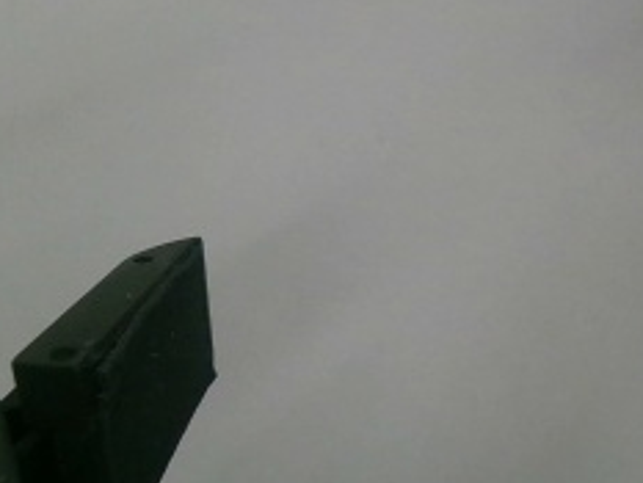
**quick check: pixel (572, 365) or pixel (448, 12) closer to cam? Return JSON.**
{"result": "pixel (572, 365)"}

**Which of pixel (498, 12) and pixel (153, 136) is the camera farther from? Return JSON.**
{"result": "pixel (498, 12)"}

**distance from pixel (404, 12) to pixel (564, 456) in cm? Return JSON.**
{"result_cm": 20.2}

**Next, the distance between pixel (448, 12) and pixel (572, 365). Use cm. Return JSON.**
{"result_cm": 17.4}

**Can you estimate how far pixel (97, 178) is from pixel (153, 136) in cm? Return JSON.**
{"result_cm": 2.5}

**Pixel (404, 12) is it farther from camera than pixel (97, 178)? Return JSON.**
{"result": true}

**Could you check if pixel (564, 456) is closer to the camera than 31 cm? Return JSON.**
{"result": true}

